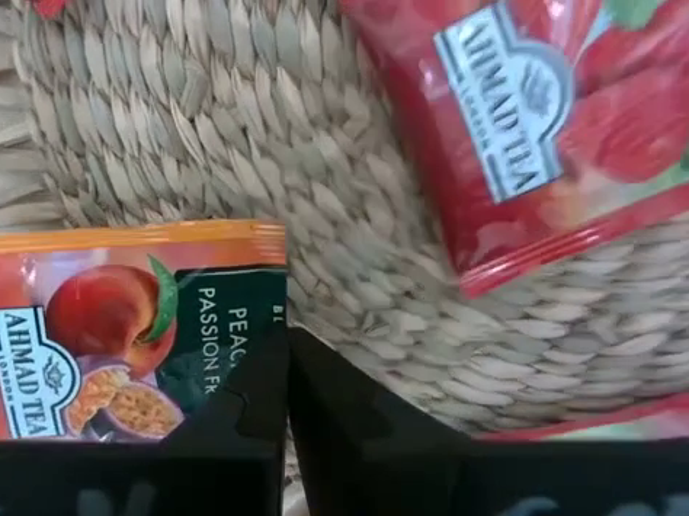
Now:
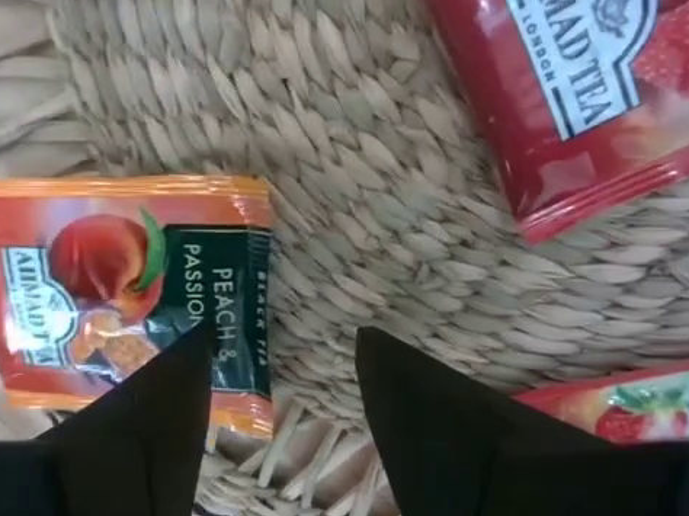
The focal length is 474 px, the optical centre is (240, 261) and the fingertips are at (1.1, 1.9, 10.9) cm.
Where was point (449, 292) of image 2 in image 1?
[394, 341]
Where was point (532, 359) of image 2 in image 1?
[470, 410]
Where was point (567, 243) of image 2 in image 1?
[501, 298]
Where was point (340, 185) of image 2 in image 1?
[293, 231]
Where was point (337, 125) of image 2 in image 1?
[292, 174]
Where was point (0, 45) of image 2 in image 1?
out of view
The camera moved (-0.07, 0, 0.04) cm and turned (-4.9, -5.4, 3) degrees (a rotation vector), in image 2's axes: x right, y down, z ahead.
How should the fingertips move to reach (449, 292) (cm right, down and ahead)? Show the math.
Same point in image 1: (394, 341)
Lens distortion: small
Corrected for the turn = (394, 341) rotated by (4.9, 5.4, -3) degrees = (446, 292)
Parallax in x = 446 − 449 = -3 px, too small to triangulate
Depth by eye ≈ 10.1 cm
Right of the camera = (x − centre x) × depth / focal length = (449 − 240) × 10.1 / 474 = 4.5 cm
Down from the camera = (y − centre y) × depth / focal length = (292 − 261) × 10.1 / 474 = 0.7 cm
Offset = (right, down, depth) − fingertips = (4.5, 0.7, 10.1) − (1.1, 1.9, 10.9) = (3.4, -1.2, -0.8) cm
Between the fingers? maybe
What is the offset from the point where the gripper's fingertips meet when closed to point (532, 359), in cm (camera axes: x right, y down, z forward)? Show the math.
Same point in image 1: (470, 410)
Lens distortion: small
Corrected for the turn = (470, 410) rotated by (4.9, 5.4, -3) degrees = (529, 359)
Parallax in x = 529 − 532 = -3 px, too small to triangulate
Depth by eye ≈ 10.3 cm
Right of the camera = (x − centre x) × depth / focal length = (532 − 240) × 10.3 / 474 = 6.3 cm
Down from the camera = (y − centre y) × depth / focal length = (359 − 261) × 10.3 / 474 = 2.1 cm
Offset = (right, down, depth) − fingertips = (6.3, 2.1, 10.3) − (1.1, 1.9, 10.9) = (5.2, 0.2, -0.6) cm
Between the fingers? no
